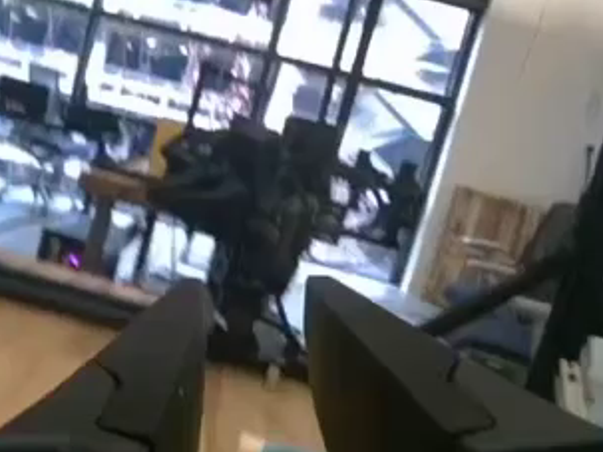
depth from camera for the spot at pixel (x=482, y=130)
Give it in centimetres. Around 423.4 cm
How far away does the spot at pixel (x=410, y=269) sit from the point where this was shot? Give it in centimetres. Around 427.3 cm
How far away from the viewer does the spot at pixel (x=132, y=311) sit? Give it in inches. Around 31.3 in
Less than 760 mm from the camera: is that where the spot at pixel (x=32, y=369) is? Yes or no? Yes
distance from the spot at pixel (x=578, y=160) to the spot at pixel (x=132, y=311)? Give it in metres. Around 3.933 m
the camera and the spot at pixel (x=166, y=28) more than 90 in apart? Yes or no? Yes
